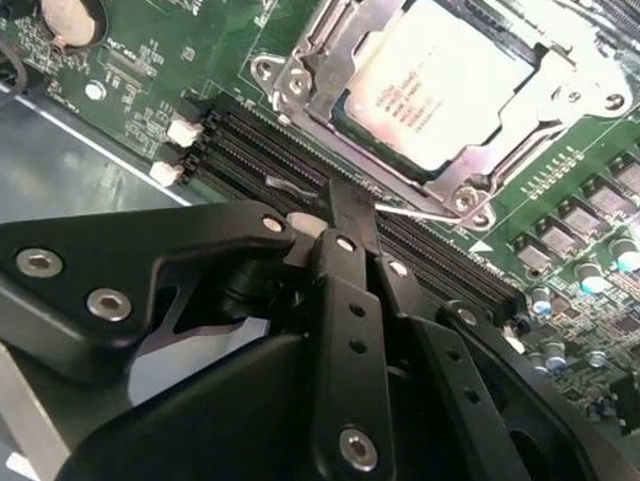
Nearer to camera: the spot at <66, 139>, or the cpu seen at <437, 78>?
the cpu seen at <437, 78>
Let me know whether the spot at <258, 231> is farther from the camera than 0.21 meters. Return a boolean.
false
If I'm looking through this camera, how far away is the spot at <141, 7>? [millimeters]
around 162 millimeters
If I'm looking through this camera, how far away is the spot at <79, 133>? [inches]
around 7.5 inches
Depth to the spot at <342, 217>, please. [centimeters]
around 14.0 centimeters
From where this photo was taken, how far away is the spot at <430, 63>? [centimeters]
around 14.5 centimeters
